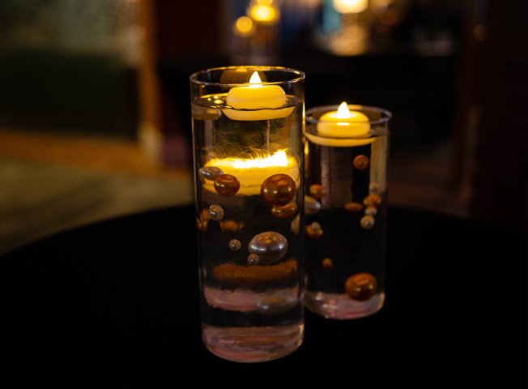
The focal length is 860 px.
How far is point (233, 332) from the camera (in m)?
0.66
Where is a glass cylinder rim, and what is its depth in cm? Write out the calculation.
Pixel: (256, 67)
Edge pixels: (189, 77), (304, 74)
Size in pixels = √((304 - 189)² + (77 - 74)²) = 115 px
Real size ≈ 8.8 cm
Distance from the camera = focal length × real size / size in pixels = 860 × 8.8 / 115 = 65.8 cm
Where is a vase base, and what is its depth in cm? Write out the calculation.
Pixel: (253, 341)
Edge pixels: (204, 343), (302, 340)
Size in pixels = √((302 - 204)² + (343 - 340)²) = 98 px
Real size ≈ 7.5 cm
Distance from the camera = focal length × real size / size in pixels = 860 × 7.5 / 98 = 65.8 cm
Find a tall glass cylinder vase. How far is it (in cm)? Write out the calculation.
Pixel: (249, 210)
Edge pixels: (246, 66), (253, 361)
Size in pixels = √((253 - 246)² + (361 - 66)²) = 295 px
Real size ≈ 22.2 cm
Distance from the camera = focal length × real size / size in pixels = 860 × 22.2 / 295 = 64.7 cm
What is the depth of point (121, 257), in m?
0.84
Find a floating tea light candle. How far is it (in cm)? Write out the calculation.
Pixel: (257, 101)
Edge pixels: (226, 101), (293, 107)
Size in pixels = √((293 - 226)² + (107 - 101)²) = 67 px
Real size ≈ 4.9 cm
Distance from the camera = focal length × real size / size in pixels = 860 × 4.9 / 67 = 62.9 cm
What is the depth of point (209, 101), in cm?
63.8
